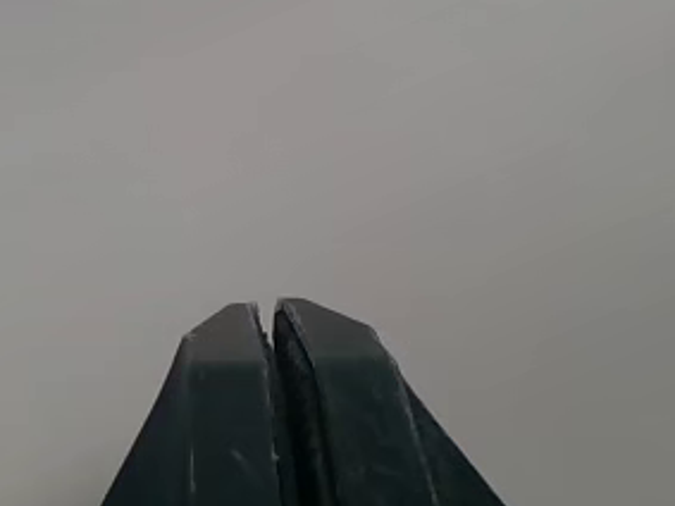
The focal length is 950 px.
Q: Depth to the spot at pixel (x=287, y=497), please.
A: 7.0 cm
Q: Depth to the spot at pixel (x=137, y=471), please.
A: 6.9 cm
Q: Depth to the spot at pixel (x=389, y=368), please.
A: 7.8 cm
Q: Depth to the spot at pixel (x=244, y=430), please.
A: 7.2 cm
